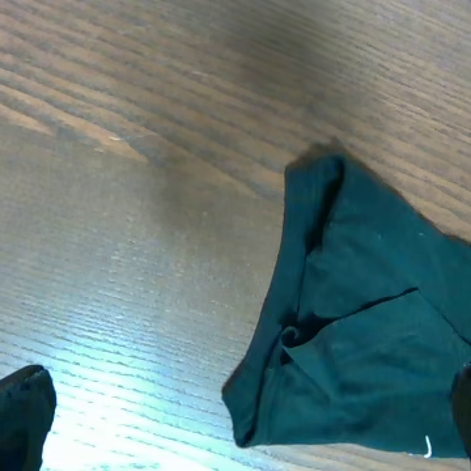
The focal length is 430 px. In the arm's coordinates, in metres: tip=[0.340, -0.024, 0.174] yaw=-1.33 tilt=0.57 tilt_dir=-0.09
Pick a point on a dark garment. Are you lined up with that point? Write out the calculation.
Dark garment: pixel (395, 305)
Where the gripper would land: (194, 310)
Error right in the image ≈ 0.141 m
Error up in the image ≈ 0.003 m
Image right, in the arm's axes = (cos(yaw), sin(yaw)) = (cos(-1.33), sin(-1.33)) = (0.238, -0.971)
Image up, in the arm's axes = (-sin(yaw), cos(yaw)) = (0.971, 0.238)
Move = error right × image right + error up × image up = 0.141 × (0.238, -0.971) + 0.003 × (0.971, 0.238) = (0.036, -0.136) m
Goal = tip + move = (0.340, -0.024) + (0.036, -0.136) = (0.376, -0.160) m
Length of the move = √(0.036² + (-0.136)²) = 0.141 m
Lined up (within 0.02 m)? 0.141 ≥ 0.02, so no
